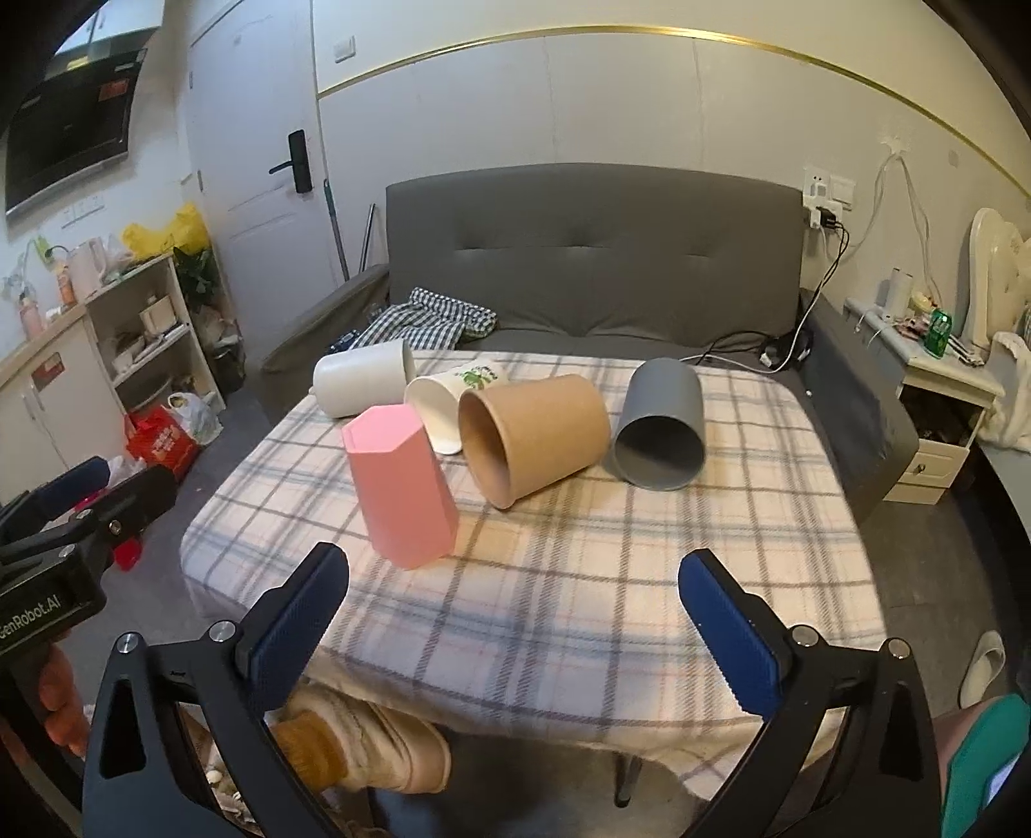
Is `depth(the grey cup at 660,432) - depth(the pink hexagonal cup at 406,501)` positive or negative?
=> Positive.
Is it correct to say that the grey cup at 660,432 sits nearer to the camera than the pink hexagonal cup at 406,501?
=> No.
